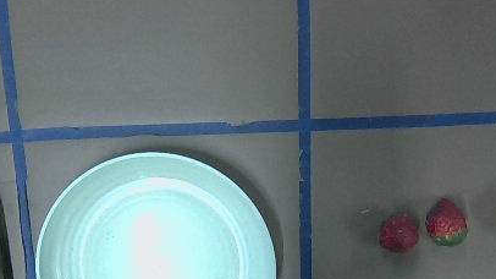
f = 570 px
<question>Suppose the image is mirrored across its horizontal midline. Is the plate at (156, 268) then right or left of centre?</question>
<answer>left</answer>
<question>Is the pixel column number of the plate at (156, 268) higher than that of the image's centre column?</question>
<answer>no</answer>
